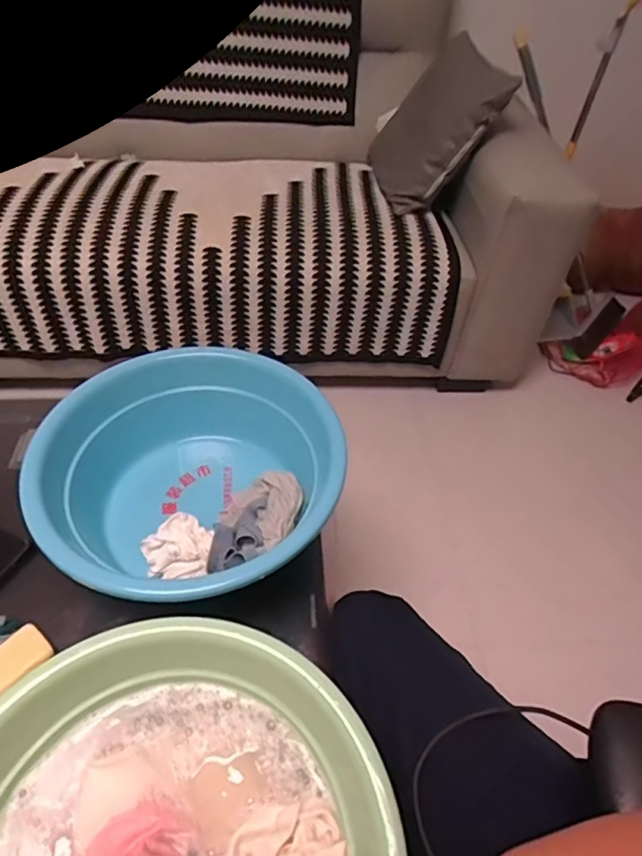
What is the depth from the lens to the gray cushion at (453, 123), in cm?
128.5
